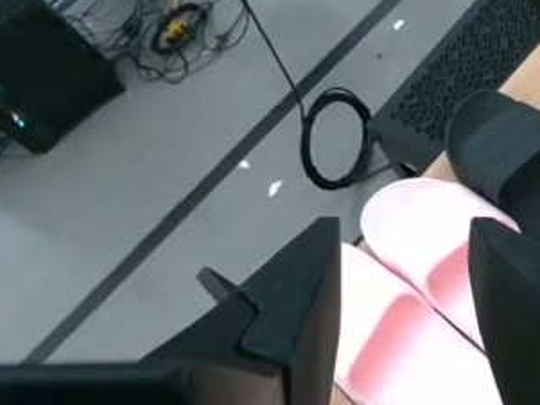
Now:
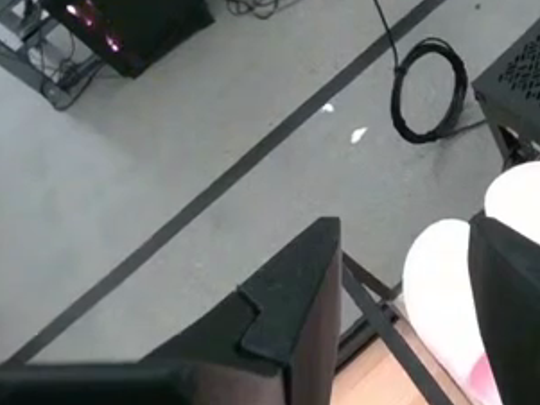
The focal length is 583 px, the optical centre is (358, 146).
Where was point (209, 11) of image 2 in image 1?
[119, 80]
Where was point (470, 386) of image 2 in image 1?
[351, 388]
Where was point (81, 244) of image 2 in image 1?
out of view
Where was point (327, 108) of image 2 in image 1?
[243, 165]
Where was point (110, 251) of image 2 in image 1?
[24, 336]
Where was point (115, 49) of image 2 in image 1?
[22, 125]
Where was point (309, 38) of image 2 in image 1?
[221, 98]
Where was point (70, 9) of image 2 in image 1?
out of view
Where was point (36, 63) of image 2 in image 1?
out of view
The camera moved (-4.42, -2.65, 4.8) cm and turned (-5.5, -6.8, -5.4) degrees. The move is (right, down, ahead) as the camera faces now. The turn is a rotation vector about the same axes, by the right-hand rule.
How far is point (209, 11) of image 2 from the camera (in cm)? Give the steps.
In image 1: (119, 80)
Lens distortion: small
With the camera's turn undone = (119, 80) rotated by (5.5, 6.8, 5.4) degrees = (203, 8)
Shift in x = 203 - 209 = -6 px, too small to triangulate
Depth by eye ~ 245.9 cm
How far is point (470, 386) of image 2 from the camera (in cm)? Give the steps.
In image 1: (351, 388)
Lens distortion: small
With the camera's turn undone = (351, 388) rotated by (5.5, 6.8, 5.4) degrees = (400, 327)
Shift in x = 400 - 470 = -70 px
Pixels from centre = 400 - 358 = 42 px
Depth = (focal length * move right - pixels from centre * move ahead) / shift = (583 * (-4.42) - 42 * 4.8) / (-70) = (-2576.86 - 201.6) / (-70) = -2778.46 / (-70) = 39.7 cm
